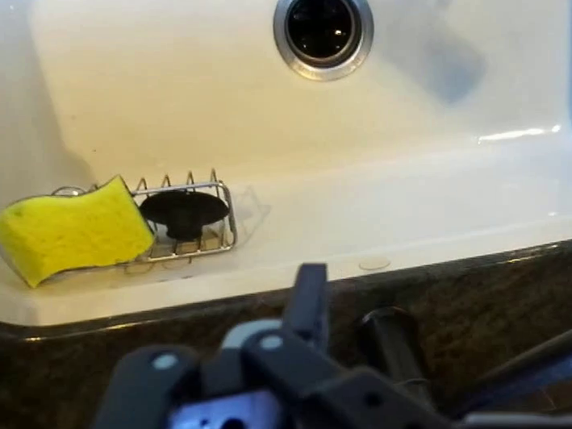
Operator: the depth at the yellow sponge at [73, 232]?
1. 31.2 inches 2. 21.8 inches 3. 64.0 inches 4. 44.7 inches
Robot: 2.
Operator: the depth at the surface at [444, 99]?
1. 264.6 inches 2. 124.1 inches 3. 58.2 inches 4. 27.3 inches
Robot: 4.
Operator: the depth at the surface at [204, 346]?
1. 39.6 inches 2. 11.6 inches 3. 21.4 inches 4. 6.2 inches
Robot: 3.
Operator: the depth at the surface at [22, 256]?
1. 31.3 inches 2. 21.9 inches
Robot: 2.
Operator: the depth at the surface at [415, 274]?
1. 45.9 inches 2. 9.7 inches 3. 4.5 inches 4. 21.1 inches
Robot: 4.
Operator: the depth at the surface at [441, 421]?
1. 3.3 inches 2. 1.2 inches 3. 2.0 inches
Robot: 1.
